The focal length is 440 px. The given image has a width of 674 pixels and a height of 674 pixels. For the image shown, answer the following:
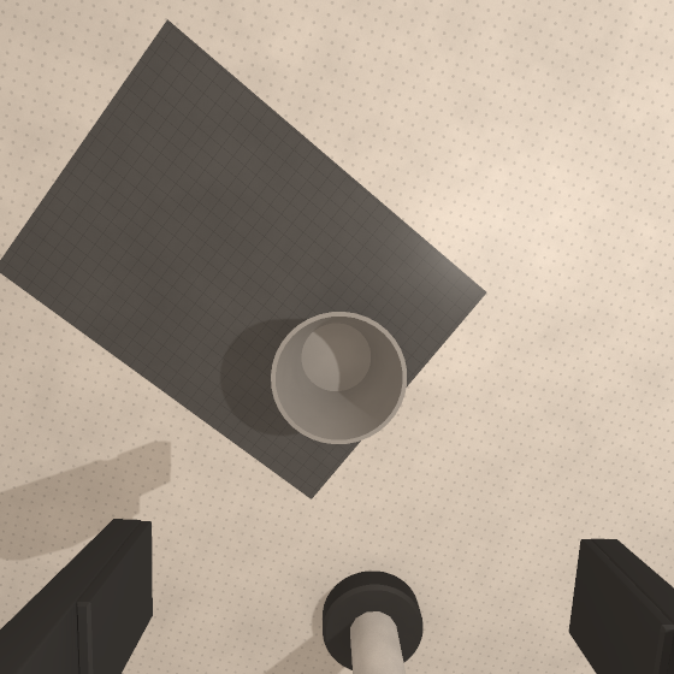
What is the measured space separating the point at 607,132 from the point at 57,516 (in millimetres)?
558

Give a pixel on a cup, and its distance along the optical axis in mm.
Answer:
(338, 378), 366 mm

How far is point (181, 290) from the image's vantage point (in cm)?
35.4

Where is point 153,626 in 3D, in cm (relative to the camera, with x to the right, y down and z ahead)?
(-16.8, 26.5, 40.2)

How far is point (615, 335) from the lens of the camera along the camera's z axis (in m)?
0.37

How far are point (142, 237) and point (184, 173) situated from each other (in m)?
0.06

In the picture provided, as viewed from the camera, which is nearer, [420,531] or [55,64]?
[55,64]

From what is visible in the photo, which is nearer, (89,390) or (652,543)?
(89,390)

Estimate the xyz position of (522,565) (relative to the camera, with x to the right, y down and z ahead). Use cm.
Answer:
(17.1, 21.0, 40.3)

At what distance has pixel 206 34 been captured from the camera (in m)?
0.33

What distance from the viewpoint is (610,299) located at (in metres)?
0.37

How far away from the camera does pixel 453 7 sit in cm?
32.8

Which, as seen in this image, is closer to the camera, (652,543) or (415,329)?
(415,329)

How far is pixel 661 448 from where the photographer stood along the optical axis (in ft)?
1.28

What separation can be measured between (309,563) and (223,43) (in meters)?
0.43

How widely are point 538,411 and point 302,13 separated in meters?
0.37

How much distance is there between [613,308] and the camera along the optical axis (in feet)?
1.21

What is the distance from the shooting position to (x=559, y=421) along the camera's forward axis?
0.38 meters
